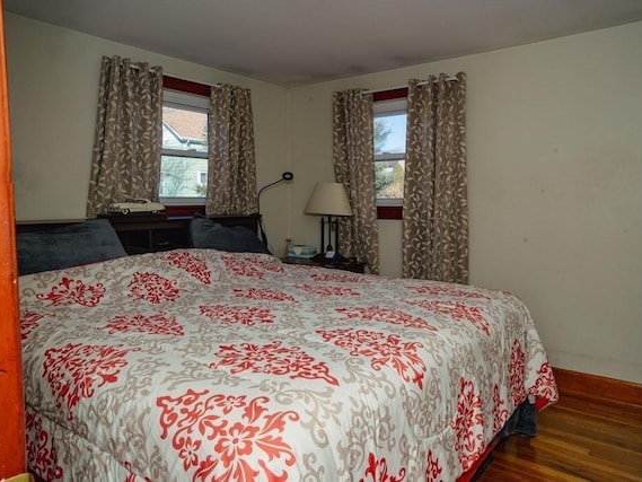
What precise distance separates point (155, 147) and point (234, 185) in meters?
0.75

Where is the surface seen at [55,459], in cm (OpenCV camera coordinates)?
(-81, 67, 142)

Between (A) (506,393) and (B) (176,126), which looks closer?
(A) (506,393)

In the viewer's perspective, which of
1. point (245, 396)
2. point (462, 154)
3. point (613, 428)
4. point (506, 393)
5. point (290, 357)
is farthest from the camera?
point (462, 154)

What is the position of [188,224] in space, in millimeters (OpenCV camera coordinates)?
(-938, -120, 3281)

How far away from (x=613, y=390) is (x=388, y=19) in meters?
2.73

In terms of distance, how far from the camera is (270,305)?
6.80 feet

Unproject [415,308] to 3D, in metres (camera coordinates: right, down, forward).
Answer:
(0.41, 0.29, 1.97)

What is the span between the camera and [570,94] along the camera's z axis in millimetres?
3003

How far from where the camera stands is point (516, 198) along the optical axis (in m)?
3.26

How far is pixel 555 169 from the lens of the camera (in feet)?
10.1

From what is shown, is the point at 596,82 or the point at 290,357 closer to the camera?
the point at 290,357

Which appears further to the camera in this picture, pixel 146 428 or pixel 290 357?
pixel 290 357

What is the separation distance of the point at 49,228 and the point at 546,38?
131 inches

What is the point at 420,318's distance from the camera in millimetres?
1802

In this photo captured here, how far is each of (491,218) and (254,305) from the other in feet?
6.84

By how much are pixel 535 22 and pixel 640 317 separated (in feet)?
6.38

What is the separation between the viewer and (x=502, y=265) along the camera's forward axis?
3348 mm

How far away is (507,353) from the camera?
2004 mm

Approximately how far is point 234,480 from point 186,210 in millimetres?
2916

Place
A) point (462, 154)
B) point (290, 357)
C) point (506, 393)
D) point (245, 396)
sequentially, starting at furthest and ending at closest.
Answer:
point (462, 154) > point (506, 393) > point (290, 357) > point (245, 396)

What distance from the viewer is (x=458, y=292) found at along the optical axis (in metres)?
2.32

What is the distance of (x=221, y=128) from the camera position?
3.71m
